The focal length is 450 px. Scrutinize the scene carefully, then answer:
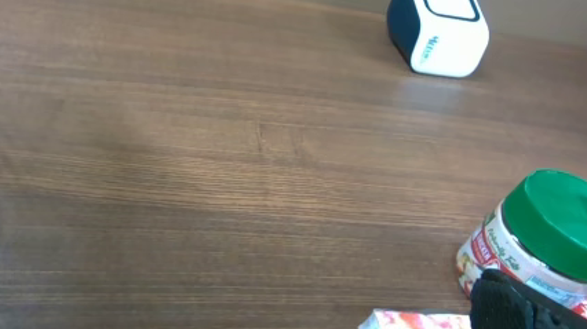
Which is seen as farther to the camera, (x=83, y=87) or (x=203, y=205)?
(x=83, y=87)

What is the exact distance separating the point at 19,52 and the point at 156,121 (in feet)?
0.49

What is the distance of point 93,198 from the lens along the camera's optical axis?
0.29 metres

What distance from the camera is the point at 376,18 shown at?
625mm

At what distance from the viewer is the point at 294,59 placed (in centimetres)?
48.7

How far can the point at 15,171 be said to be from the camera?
0.28 m

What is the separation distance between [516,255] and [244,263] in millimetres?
158

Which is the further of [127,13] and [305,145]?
[127,13]

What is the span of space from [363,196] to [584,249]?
146 mm

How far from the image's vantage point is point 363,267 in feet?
1.02

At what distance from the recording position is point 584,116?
56.6cm

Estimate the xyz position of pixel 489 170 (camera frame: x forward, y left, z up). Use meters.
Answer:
(0.434, -0.178, -0.004)

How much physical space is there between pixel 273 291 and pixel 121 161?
143 mm

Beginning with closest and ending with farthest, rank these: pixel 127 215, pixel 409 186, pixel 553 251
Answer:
pixel 553 251
pixel 127 215
pixel 409 186

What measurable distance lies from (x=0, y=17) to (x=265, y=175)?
31.1cm

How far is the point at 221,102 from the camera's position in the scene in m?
0.40

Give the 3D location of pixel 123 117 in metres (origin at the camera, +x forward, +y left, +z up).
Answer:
(0.350, 0.139, 0.038)

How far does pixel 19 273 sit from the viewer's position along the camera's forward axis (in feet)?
0.78

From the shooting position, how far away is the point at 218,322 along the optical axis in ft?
0.83

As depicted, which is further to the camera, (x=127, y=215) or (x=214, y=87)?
(x=214, y=87)

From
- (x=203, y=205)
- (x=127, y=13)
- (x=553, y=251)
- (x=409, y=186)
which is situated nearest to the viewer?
(x=553, y=251)

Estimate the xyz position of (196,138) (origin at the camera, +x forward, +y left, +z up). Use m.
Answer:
(0.356, 0.079, 0.021)

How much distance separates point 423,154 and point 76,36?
0.35 meters
